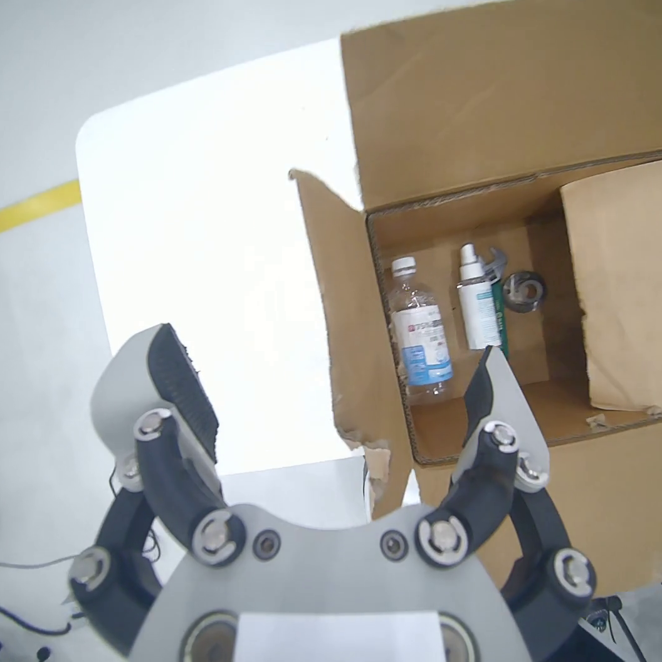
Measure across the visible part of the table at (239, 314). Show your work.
Physical size: about 59.0 cm
Edge pixels: (203, 76), (263, 469)
Size in the image = sqrt((263 - 203)^2 + (469 - 76)^2) = 398 px
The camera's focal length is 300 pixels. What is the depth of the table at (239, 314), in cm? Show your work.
Depth = focal length * physical size / size in the image = 300 * 59.0 / 398 = 44.5 cm
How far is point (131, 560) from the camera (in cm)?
6.7
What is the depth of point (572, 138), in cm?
21.7
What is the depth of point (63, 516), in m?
1.135
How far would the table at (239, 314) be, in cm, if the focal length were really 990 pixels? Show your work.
Depth = focal length * physical size / size in the image = 990 * 59.0 / 398 = 146.8 cm
